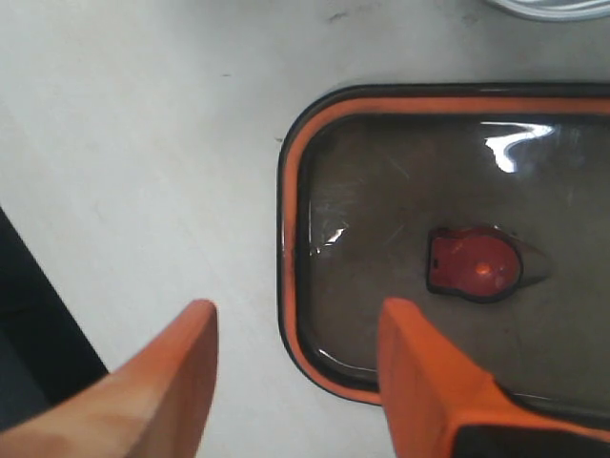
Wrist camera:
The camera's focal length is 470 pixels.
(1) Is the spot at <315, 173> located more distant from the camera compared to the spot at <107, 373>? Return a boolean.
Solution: False
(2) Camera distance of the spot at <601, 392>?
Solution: 213 millimetres
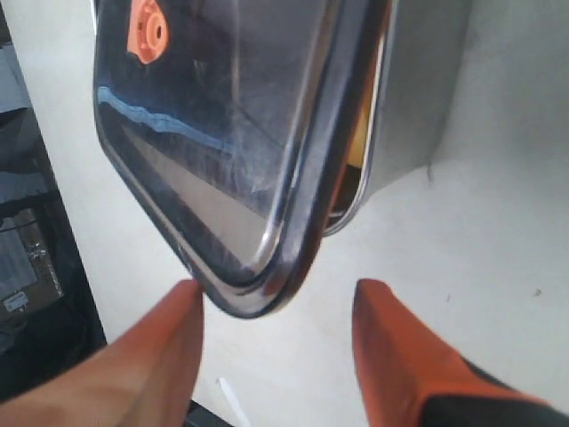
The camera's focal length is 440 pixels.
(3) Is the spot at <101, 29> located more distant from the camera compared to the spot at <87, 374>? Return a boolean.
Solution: True
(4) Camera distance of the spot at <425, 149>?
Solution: 186 millimetres
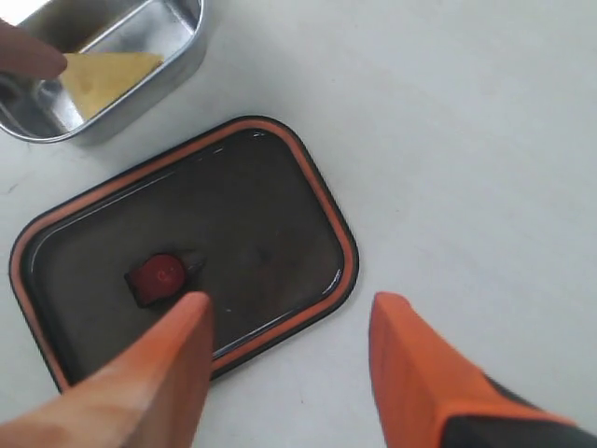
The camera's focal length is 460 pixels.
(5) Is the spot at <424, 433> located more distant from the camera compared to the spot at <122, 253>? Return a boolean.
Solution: False
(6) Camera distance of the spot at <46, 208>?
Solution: 331 millimetres
